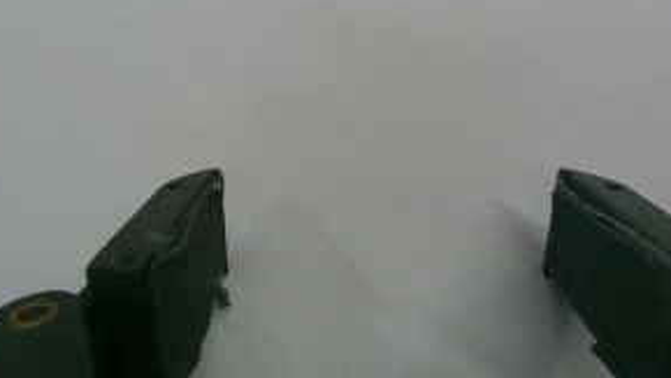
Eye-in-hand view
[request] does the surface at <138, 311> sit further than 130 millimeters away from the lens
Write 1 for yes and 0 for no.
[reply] 0
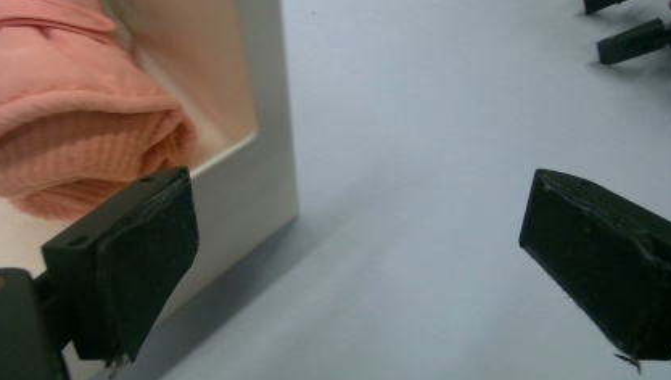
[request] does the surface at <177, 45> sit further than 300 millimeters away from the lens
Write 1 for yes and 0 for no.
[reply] 0
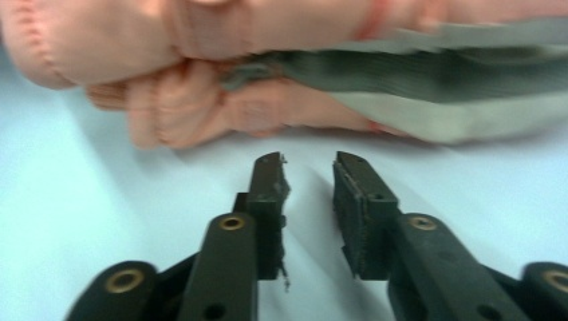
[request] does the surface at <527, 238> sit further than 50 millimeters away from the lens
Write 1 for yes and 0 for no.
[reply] 1
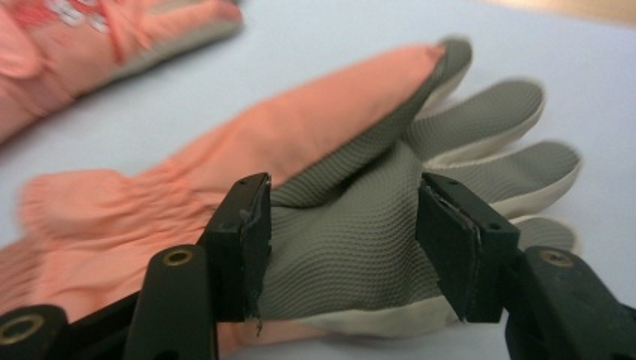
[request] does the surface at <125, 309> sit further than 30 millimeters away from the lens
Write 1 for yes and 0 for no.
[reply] 1
